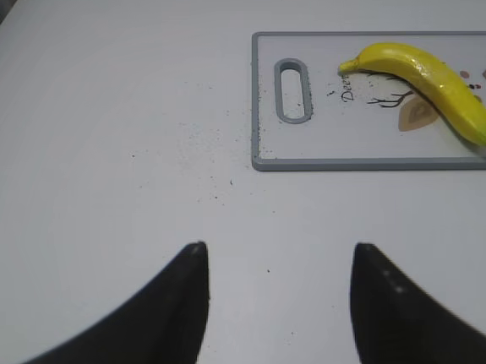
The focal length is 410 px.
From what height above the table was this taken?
The camera is at 33.0 cm.
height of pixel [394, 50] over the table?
Its height is 3.4 cm.
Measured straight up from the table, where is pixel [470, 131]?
It's 2.2 cm up.
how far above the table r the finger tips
The tips are 21.6 cm up.
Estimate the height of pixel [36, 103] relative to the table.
Its height is 0.0 cm.
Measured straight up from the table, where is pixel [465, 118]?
It's 2.8 cm up.
